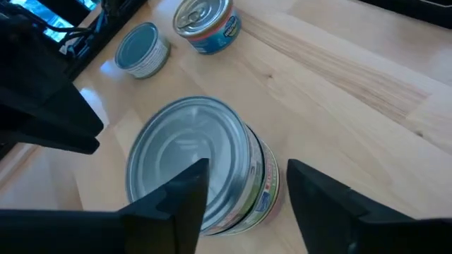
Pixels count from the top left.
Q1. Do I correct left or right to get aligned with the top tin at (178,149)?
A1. left

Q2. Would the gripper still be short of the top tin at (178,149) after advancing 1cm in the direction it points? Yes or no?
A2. yes

